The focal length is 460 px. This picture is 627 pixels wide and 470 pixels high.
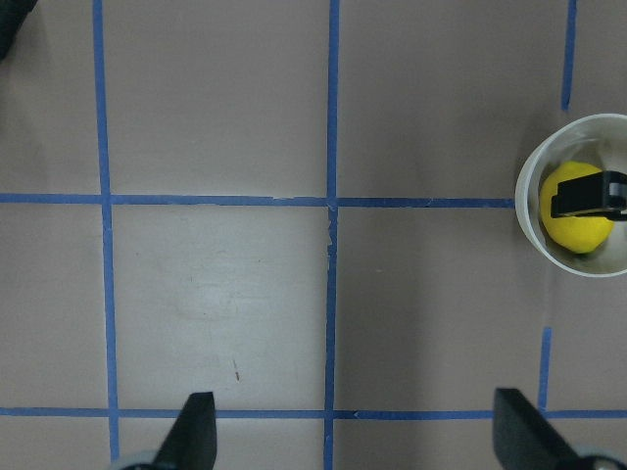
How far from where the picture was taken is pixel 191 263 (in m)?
0.500

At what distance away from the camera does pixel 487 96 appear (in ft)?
1.542

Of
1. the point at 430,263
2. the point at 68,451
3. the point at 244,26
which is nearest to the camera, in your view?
the point at 244,26

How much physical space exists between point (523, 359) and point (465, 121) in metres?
0.275

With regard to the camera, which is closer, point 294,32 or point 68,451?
point 294,32

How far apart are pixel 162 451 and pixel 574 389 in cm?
54.5

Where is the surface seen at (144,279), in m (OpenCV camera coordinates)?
(-0.194, 0.050, 0.502)

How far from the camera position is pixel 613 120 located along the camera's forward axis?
440 mm

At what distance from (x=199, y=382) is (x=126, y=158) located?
260 mm

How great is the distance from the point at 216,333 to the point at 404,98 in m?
0.325

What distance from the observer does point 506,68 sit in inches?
18.29

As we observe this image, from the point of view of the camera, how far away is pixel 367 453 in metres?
0.538

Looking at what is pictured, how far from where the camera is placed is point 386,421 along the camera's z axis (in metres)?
0.531

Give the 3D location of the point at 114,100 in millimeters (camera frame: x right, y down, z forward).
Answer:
(-213, -137, 471)

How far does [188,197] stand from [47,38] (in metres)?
0.210

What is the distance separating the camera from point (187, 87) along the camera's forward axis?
1.539ft

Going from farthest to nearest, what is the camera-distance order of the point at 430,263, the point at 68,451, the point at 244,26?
the point at 68,451, the point at 430,263, the point at 244,26

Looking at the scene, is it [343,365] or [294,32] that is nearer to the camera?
[294,32]

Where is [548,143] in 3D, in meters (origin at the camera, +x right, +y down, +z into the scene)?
(0.214, -0.085, 0.433)

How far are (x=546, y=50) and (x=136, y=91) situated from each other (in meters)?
0.418

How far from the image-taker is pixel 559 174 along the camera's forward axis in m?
0.468

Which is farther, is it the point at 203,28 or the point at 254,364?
the point at 254,364

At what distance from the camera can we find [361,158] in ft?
1.579
